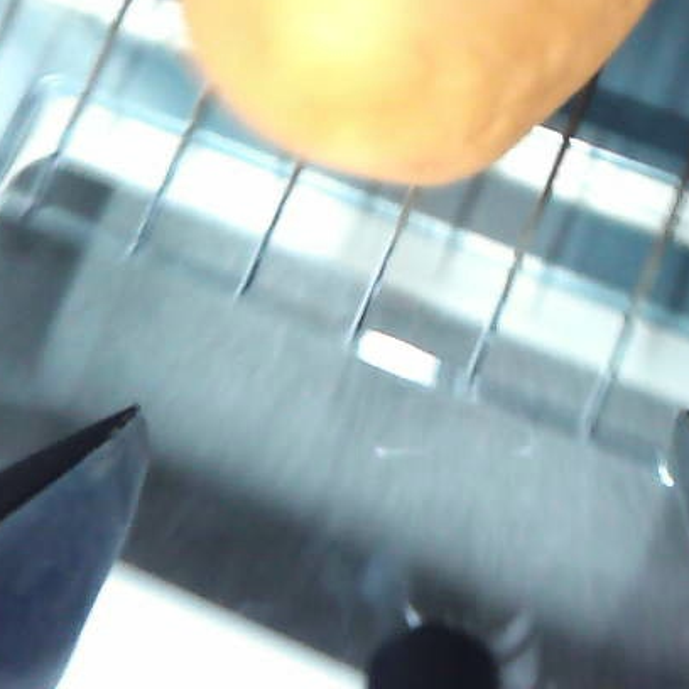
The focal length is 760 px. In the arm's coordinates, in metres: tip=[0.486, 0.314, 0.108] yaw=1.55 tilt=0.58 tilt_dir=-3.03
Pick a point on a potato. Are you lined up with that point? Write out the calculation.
Potato: pixel (387, 26)
Going straight down, the gripper lands at: (443, 431)
Gap right in the image ≈ -0.004 m
Gap up in the image ≈ 0.058 m
Image right, in the arm's axes = (cos(yaw), sin(yaw)) = (cos(1.55), sin(1.55)) = (0.021, 1.000)
Image up, in the arm's axes = (-sin(yaw), cos(yaw)) = (-1.000, 0.021)
Move = gap right × image right + gap up × image up = -0.004 × (0.021, 1.000) + 0.058 × (-1.000, 0.021) = (-0.058, -0.003) m
Target = tip + move = (0.486, 0.314) + (-0.058, -0.003) = (0.428, 0.311) m
Distance to move = √((-0.058)² + (-0.003)²) = 0.058 m
Lined up (within 0.02 m)? 0.058 ≥ 0.02, so no
